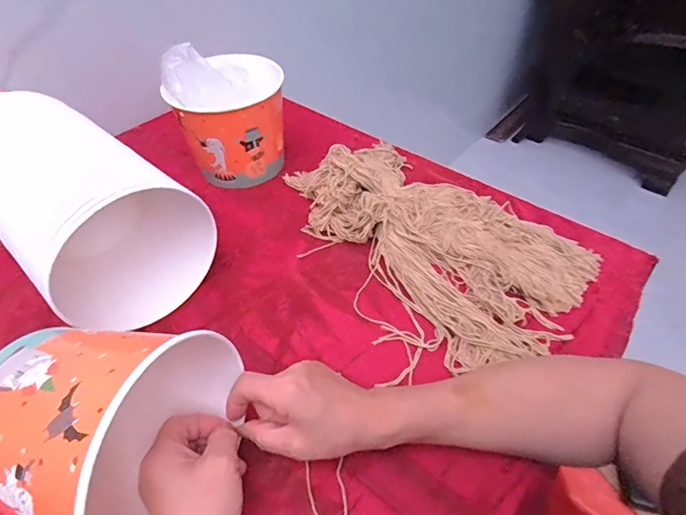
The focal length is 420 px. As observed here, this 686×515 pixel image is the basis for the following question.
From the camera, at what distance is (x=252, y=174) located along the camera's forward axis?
61.4 cm

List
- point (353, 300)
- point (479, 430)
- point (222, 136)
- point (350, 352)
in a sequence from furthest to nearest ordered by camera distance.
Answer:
point (222, 136) > point (353, 300) > point (350, 352) > point (479, 430)

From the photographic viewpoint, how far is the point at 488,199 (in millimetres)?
542

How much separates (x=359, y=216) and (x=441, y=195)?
114mm

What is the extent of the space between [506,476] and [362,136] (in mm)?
541

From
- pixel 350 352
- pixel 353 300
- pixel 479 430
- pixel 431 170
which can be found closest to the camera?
pixel 479 430

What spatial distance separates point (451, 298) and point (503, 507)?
0.658 feet

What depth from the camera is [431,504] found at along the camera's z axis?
1.112ft

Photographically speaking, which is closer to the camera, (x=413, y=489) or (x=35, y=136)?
(x=413, y=489)

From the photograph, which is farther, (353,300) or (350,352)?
(353,300)

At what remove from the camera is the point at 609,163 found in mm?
2044

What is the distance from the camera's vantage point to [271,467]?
35.7 cm

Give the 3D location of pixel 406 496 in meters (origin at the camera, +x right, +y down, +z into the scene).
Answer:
(0.051, 0.194, 0.343)

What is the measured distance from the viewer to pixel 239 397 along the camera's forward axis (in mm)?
349

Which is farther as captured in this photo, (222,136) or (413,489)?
(222,136)

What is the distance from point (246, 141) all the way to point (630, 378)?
497 millimetres

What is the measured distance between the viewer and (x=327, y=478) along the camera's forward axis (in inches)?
13.88

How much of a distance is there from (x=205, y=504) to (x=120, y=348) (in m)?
0.117

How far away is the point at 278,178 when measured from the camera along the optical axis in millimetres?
635

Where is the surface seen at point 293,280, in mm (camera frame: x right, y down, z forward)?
(-60, 27, 505)

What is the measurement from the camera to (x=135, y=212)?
55.1 centimetres

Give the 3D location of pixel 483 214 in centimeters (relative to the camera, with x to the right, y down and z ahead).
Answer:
(17.6, -5.4, 52.9)
